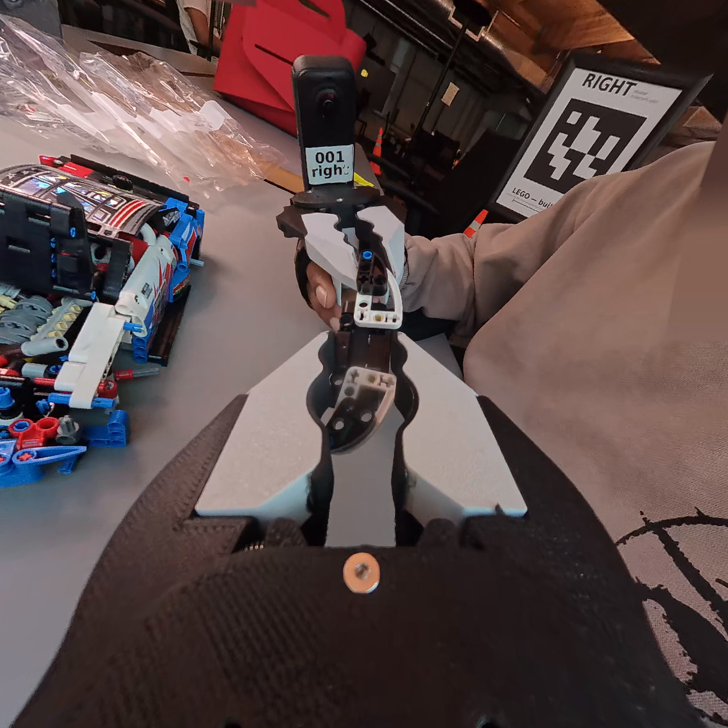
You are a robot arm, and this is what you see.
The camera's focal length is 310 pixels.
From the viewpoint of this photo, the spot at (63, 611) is 4.7 in away.
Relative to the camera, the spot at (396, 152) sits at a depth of 179.3 in.
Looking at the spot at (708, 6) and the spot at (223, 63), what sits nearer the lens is the spot at (223, 63).
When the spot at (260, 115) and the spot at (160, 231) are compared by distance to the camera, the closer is the spot at (160, 231).
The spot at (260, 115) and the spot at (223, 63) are 4.7 in apart.
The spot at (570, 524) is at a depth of 2.4 in.
